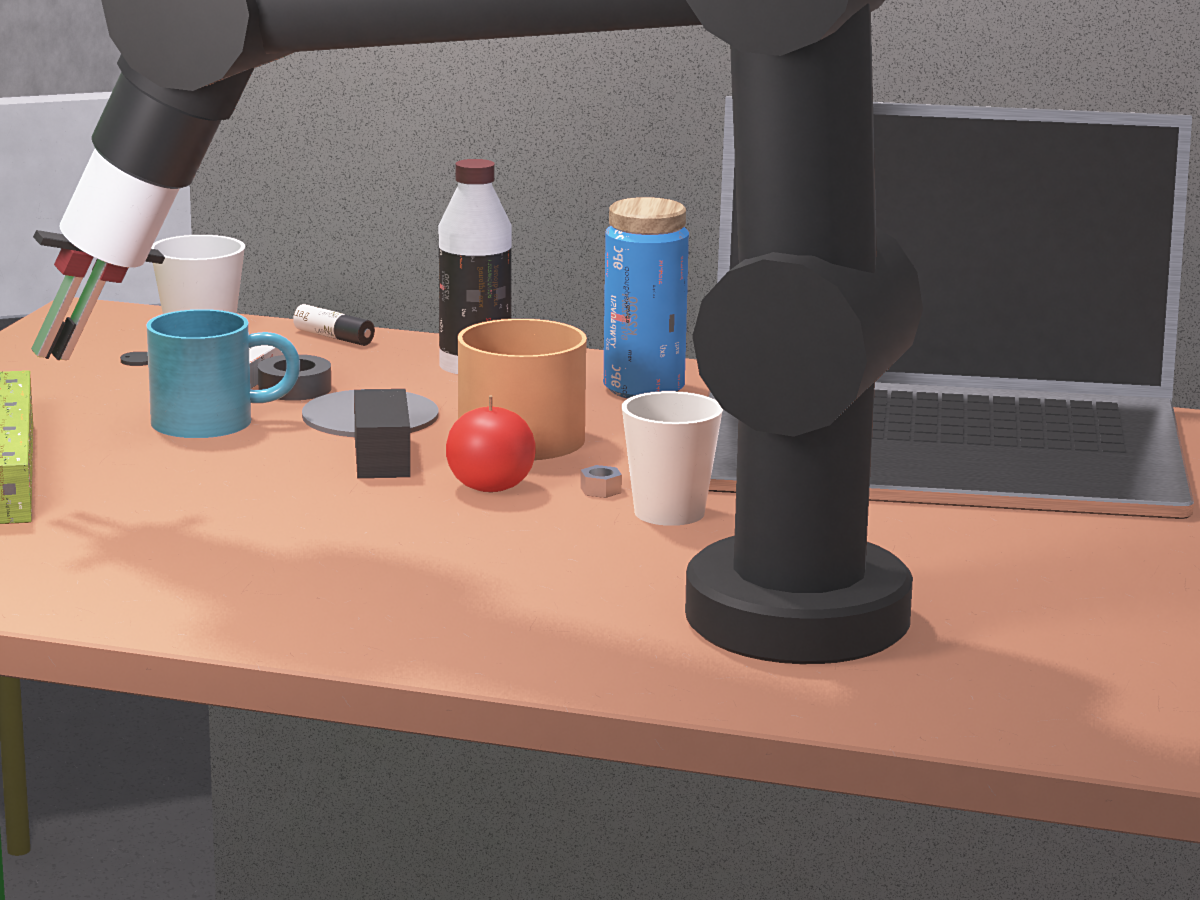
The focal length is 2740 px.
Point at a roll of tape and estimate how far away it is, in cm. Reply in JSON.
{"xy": [307, 379], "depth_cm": 205.5}
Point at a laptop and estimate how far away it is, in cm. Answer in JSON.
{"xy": [1023, 309], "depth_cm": 205.8}
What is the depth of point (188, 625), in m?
1.652
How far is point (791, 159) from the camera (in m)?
1.540
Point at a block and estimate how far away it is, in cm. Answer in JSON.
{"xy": [382, 433], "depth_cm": 189.0}
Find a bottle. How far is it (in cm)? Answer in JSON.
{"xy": [472, 258], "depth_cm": 208.9}
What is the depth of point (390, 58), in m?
2.474
